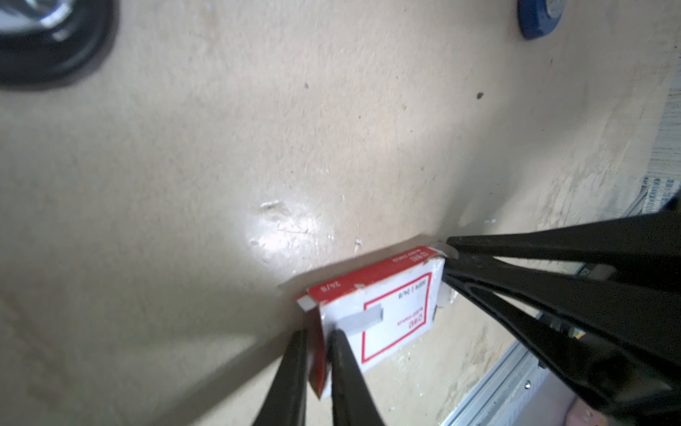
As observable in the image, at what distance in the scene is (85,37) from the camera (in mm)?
43

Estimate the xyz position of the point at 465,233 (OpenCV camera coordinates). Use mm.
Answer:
(74, 11, 160)

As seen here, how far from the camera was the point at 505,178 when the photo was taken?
0.567 feet

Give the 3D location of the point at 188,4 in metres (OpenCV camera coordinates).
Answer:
(-0.037, -0.047, 0.056)

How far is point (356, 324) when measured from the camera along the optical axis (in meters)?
0.102

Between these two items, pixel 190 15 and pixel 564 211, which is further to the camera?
pixel 564 211

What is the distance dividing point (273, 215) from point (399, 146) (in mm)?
61

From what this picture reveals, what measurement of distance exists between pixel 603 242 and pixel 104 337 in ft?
0.570

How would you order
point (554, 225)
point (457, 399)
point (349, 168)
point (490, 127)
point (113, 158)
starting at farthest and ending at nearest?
point (554, 225)
point (457, 399)
point (490, 127)
point (349, 168)
point (113, 158)

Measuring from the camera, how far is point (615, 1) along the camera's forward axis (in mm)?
206

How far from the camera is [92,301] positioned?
0.195 ft

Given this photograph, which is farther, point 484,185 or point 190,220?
point 484,185

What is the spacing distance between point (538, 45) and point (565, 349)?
0.504 feet

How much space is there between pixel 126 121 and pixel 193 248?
0.113 ft

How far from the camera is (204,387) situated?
83 mm

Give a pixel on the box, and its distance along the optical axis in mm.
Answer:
[395,318], 117 mm

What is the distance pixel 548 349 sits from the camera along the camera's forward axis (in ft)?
0.412

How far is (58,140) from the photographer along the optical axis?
4.9 cm
